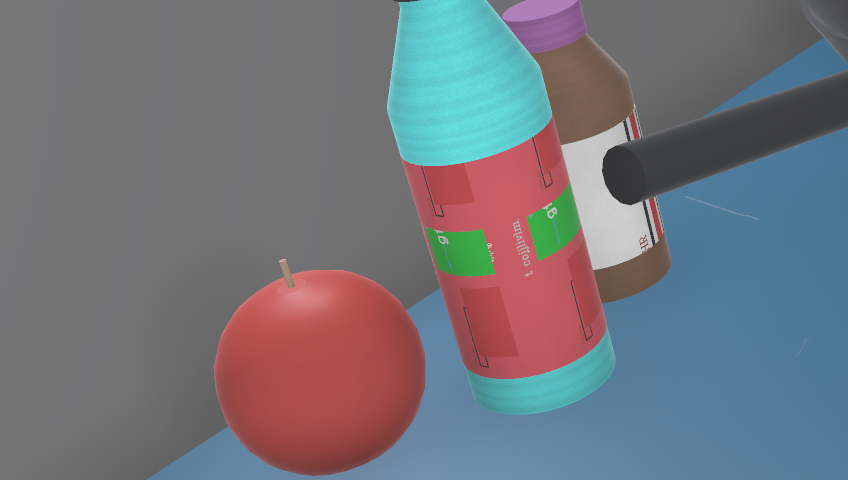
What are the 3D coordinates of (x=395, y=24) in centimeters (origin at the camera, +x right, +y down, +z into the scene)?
(-1.2, -8.7, 64.2)

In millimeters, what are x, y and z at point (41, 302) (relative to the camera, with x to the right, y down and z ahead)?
(-134, 22, 557)

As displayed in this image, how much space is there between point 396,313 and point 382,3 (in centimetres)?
15.2

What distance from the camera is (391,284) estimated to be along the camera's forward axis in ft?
2.163

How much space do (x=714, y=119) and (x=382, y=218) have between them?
0.146 metres

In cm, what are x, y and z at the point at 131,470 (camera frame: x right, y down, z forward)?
(-10.9, 8.6, 59.0)

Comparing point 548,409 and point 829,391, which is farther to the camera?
point 548,409

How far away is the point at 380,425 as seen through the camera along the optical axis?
21.00 inches

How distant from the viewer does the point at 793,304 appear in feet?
1.904

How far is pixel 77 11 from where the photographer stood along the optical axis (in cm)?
55.1

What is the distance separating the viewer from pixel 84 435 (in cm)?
57.5

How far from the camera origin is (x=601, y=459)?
1.712 ft

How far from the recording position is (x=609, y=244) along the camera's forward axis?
2.009 feet

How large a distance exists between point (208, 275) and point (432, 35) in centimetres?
14.3

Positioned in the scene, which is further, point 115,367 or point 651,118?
point 651,118

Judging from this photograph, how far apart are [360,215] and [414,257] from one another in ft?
0.116

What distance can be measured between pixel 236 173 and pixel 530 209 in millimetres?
129

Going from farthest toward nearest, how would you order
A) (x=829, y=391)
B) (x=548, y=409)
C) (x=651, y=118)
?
(x=651, y=118), (x=548, y=409), (x=829, y=391)

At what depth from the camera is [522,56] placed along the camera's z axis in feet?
1.732

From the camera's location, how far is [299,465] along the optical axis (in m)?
0.539

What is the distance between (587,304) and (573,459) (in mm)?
59

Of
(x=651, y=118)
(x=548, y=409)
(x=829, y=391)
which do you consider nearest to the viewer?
(x=829, y=391)
